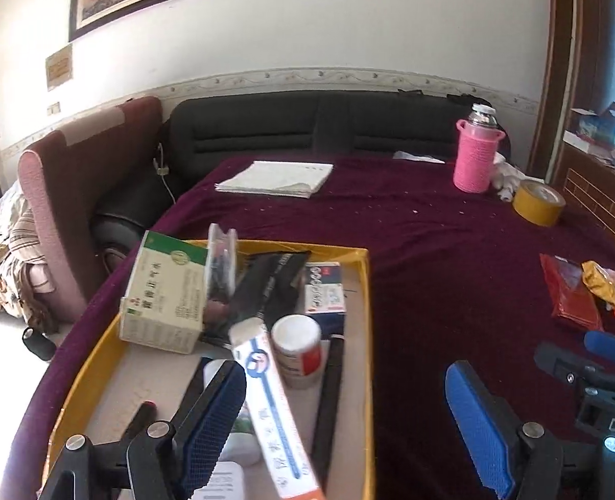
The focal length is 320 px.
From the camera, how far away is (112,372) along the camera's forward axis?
22.4 centimetres

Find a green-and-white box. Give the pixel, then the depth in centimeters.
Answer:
(162, 296), 23.8 centimeters

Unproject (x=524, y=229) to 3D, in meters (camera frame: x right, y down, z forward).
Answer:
(0.376, -0.045, 0.453)

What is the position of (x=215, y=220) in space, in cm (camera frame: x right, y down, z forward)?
(-14.4, -4.8, 47.3)

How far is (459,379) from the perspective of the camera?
8.8cm

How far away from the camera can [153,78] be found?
1529 millimetres

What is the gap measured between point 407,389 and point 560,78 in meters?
1.833

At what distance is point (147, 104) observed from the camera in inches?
57.54

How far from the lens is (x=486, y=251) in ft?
1.285

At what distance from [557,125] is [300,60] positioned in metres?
1.444

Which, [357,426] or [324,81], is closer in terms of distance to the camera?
[357,426]

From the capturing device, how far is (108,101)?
1.584m

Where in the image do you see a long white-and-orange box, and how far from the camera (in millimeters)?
(279, 423), 165 millimeters

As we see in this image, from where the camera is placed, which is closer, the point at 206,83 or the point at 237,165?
the point at 237,165

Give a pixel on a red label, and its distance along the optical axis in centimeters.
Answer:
(311, 361), 20.9 centimeters

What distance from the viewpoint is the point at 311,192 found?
0.541 m

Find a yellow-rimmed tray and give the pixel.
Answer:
[366,346]

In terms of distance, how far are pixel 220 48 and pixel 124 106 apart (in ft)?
1.984

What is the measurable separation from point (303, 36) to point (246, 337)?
67.10 inches

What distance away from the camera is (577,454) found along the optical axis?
0.147 ft

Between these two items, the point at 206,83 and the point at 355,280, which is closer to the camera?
the point at 355,280
